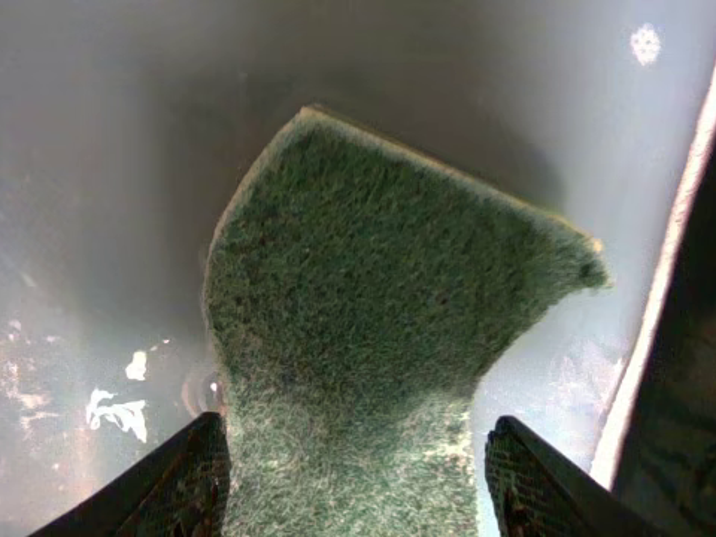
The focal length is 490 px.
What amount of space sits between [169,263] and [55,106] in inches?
1.52

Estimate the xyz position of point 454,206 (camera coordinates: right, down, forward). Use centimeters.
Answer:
(2.0, -1.3, 10.1)

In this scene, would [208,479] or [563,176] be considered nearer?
[208,479]

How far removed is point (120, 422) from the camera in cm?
11.6

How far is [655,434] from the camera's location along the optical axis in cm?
11.7

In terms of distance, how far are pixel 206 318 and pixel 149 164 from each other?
0.04 m

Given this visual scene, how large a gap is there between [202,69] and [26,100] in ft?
0.12

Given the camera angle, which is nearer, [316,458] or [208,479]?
[208,479]

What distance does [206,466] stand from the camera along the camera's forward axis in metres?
0.08

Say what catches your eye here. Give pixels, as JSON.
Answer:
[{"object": "green sponge", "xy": [370, 328]}]

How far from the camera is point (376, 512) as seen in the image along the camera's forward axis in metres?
0.12

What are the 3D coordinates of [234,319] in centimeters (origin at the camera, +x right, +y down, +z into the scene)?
(-2.6, 1.1, 10.4)

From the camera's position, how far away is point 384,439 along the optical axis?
0.371ft

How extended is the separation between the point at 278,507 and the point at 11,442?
0.216 ft

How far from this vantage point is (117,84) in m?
0.10

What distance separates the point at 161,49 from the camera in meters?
0.10

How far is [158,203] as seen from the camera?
0.10 m

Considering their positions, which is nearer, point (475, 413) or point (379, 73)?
point (379, 73)
